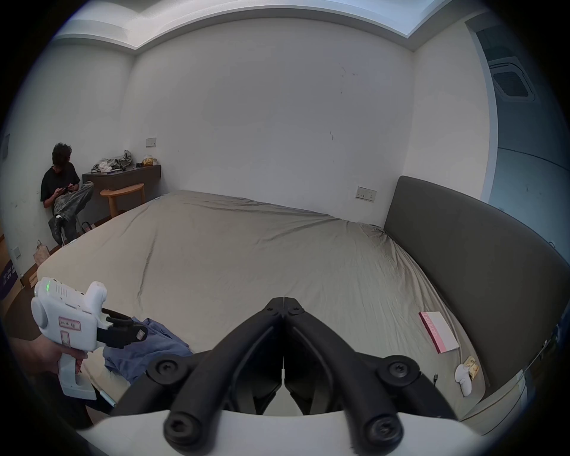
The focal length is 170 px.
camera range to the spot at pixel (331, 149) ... 120 cm.
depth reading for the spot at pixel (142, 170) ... 114 cm.
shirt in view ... Yes.
